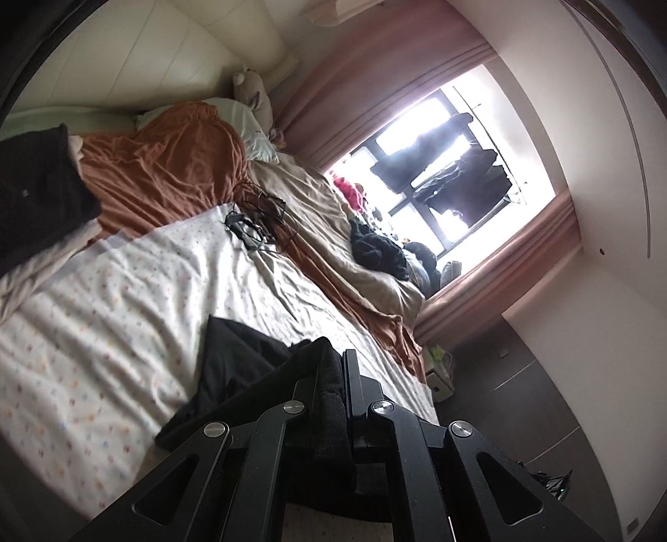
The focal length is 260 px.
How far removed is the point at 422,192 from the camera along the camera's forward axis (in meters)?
2.310

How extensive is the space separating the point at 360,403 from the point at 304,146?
178.7cm

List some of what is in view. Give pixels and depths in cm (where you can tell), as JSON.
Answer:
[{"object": "beige duvet", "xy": [324, 217], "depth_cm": 148.7}, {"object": "white patterned bed sheet", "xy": [124, 301], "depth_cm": 30.8}, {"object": "black garment", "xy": [242, 366], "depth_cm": 43.5}, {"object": "orange blanket", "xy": [175, 166], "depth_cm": 62.6}, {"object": "window", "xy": [440, 161]}]

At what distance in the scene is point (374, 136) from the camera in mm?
2389

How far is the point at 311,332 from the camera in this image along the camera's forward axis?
30.10 inches

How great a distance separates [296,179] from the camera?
4.255 feet

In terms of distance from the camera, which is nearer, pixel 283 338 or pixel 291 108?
pixel 283 338

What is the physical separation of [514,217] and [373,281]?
92.67 inches

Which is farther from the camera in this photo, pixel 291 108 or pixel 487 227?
pixel 487 227

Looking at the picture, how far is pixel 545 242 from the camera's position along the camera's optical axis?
1680 mm

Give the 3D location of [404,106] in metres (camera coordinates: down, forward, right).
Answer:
(-1.242, 1.360, 0.473)

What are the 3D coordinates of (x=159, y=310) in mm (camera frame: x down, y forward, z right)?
(35, 360, -296)

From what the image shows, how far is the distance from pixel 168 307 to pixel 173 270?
0.338ft

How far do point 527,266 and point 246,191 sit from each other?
2276 millimetres

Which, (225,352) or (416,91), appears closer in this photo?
(225,352)

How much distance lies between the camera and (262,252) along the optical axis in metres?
0.810

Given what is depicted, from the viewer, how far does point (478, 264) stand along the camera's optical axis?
1.902m

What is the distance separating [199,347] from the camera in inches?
15.54
